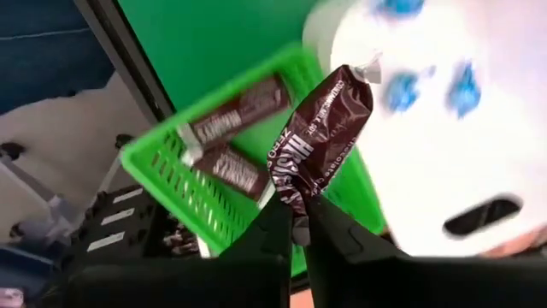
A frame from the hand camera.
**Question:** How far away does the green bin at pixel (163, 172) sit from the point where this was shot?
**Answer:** 16.5 centimeters

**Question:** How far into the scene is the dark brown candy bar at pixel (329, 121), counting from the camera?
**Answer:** 8.9 centimeters

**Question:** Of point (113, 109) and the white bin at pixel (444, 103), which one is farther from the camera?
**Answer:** point (113, 109)

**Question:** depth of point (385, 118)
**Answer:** 21.8 centimeters

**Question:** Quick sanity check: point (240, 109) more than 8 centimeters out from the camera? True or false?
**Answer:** true

